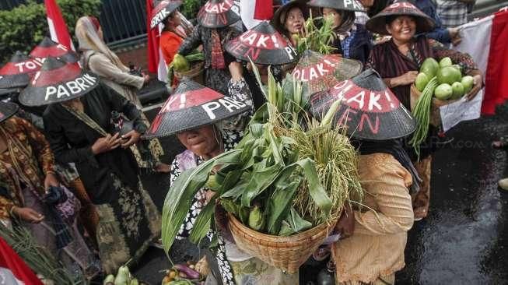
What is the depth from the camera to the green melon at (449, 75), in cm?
267.6
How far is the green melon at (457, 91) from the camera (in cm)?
263.9
